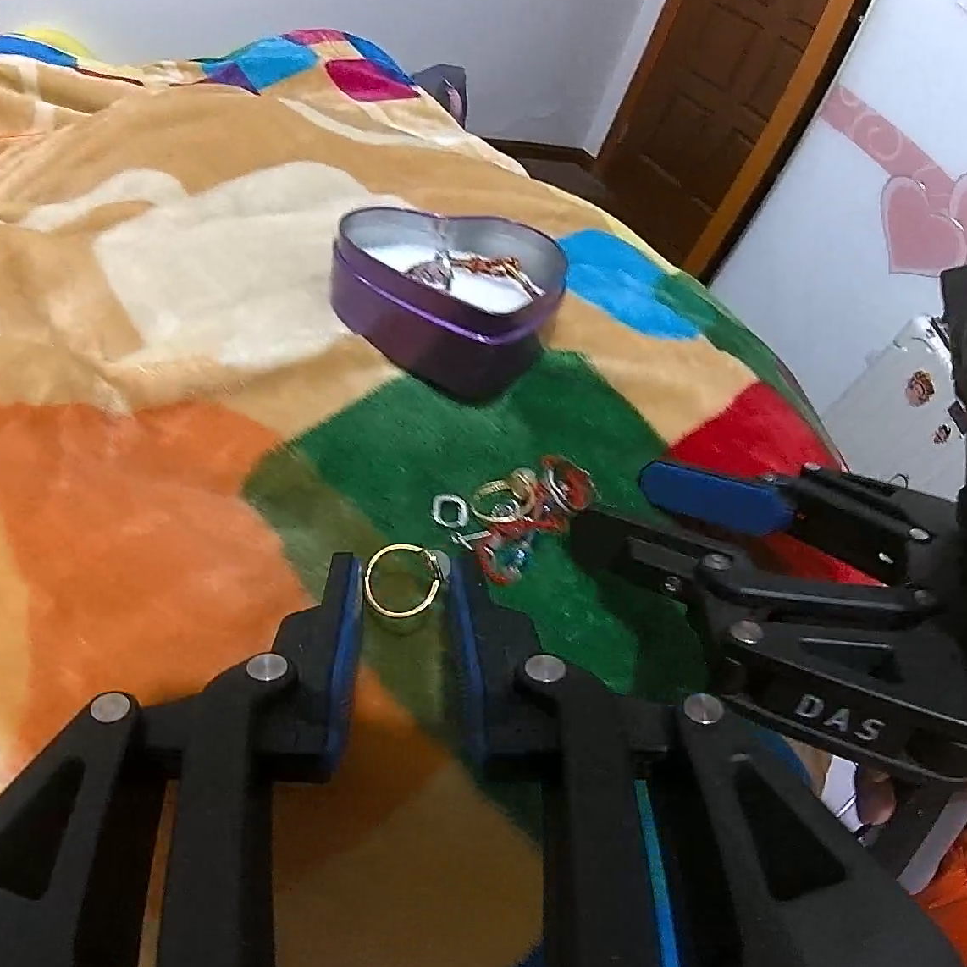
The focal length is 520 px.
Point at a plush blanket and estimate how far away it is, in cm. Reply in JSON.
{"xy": [86, 366], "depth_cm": 15.0}
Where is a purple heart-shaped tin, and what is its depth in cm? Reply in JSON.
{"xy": [445, 300], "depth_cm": 16.9}
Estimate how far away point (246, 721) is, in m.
0.066
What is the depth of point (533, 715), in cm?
7.1
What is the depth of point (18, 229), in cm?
18.9
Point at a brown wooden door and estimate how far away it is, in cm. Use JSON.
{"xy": [737, 52], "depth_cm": 115.9}
